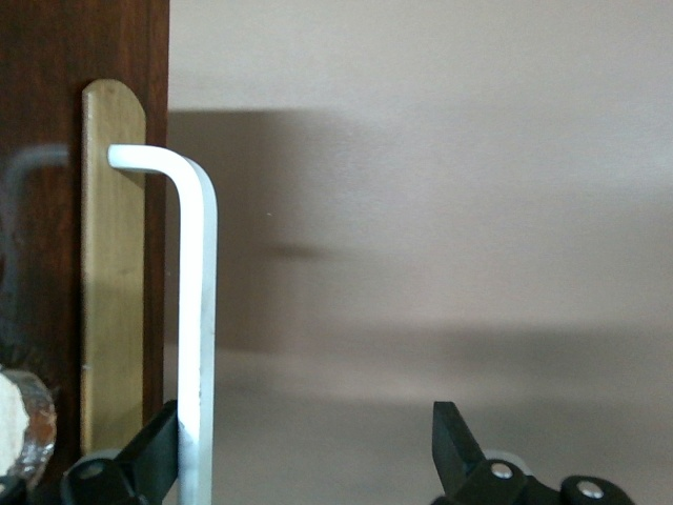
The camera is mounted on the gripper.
The image puts the white handle at a depth of 5 in.
The side of the gripper that the white handle is on is the left.
Seen from the wrist camera, the white handle sits off the gripper axis vertically, at 4 in up.
